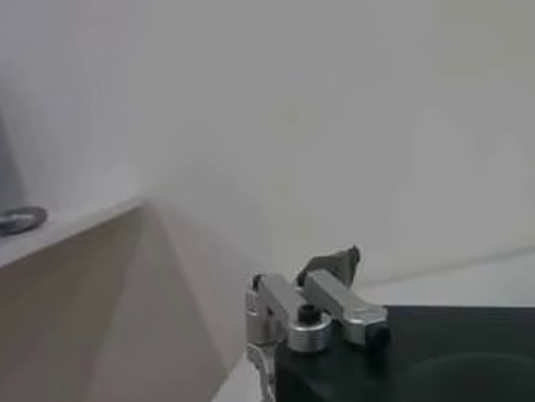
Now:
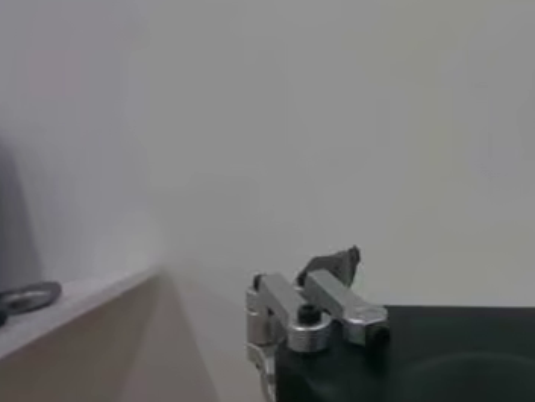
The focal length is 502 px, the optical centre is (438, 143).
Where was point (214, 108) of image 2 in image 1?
[193, 39]
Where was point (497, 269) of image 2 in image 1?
[475, 201]
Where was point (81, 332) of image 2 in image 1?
[68, 260]
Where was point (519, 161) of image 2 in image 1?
[498, 96]
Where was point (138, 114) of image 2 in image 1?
[116, 44]
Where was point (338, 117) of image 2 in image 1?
[319, 50]
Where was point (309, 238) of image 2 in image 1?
[291, 170]
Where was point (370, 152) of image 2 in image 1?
[351, 85]
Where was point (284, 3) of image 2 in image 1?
out of view
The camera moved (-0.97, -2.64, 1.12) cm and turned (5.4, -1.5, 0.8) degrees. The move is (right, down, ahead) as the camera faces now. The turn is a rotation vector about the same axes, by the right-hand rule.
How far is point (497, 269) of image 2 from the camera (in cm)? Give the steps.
Match in image 1: (475, 201)
Lens distortion: small
With the camera's turn undone = (475, 201) rotated by (-5.4, 1.5, -0.8) degrees = (490, 249)
Parallax in y = 249 - 269 = -20 px
Pixels from centre = 249 - 143 = 106 px
Depth = (focal length × move down - pixels from centre × move ahead) / parallax = (502 × (-2.64) - 106 × 1.12) / (-20) = (-1325.28 - 118.72) / (-20) = -1444 / (-20) = 72.2 cm
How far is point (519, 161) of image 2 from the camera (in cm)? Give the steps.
Match in image 1: (498, 96)
Lens distortion: small
With the camera's turn undone = (498, 96) rotated by (-5.4, 1.5, -0.8) degrees = (511, 142)
Parallax in y = 142 - 161 = -19 px
Pixels from centre = 142 - 143 = -1 px
Depth = (focal length × move down - pixels from centre × move ahead) / parallax = (502 × (-2.64) - (-1) × 1.12) / (-19) = (-1325.28 - (-1.12)) / (-19) = -1324.16 / (-19) = 69.7 cm
